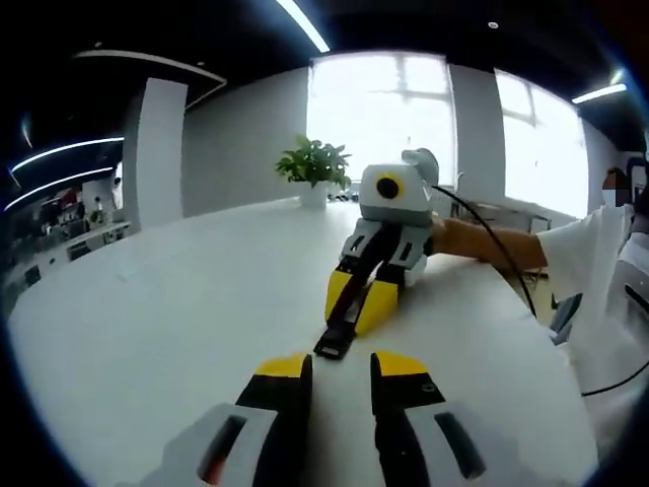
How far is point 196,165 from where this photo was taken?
9.032 feet

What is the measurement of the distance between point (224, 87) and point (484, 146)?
3.678 metres

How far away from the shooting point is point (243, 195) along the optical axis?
267.1 centimetres

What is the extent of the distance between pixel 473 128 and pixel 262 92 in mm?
2669

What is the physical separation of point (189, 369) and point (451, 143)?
2.641 meters

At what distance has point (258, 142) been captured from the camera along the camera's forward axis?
94.21 inches

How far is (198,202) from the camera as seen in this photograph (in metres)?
2.938

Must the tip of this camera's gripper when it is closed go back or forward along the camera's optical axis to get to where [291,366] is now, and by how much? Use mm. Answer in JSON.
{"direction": "back", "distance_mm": 28}

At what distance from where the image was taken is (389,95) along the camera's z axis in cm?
191.3

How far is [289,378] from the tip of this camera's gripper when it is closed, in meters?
0.044

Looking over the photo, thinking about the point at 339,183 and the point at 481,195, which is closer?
the point at 339,183

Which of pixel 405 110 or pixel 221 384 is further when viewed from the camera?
pixel 405 110

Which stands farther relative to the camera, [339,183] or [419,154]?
[339,183]

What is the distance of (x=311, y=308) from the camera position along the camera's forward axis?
0.668 ft

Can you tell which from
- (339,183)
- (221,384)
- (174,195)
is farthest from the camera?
(174,195)

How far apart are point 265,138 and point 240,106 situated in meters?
0.761

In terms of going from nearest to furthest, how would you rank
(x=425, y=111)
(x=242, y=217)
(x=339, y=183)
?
(x=242, y=217)
(x=339, y=183)
(x=425, y=111)

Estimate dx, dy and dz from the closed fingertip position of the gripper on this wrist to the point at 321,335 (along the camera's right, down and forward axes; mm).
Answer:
(-8, 14, 42)

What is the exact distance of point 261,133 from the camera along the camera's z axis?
2.348 meters

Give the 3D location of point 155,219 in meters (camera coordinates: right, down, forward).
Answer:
(-2.201, -0.444, 1.933)

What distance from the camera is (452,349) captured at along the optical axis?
0.139 m

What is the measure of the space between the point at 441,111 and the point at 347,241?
8.390 ft

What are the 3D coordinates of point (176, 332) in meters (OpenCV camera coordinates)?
(-0.146, 0.071, 0.150)

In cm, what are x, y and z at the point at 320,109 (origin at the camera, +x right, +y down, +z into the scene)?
(-16.5, -179.4, 218.2)

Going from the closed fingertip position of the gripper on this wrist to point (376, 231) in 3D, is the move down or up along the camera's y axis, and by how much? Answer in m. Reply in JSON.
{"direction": "up", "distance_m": 0.077}

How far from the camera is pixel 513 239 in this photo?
26.1 cm

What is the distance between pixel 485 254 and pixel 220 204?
3.289m
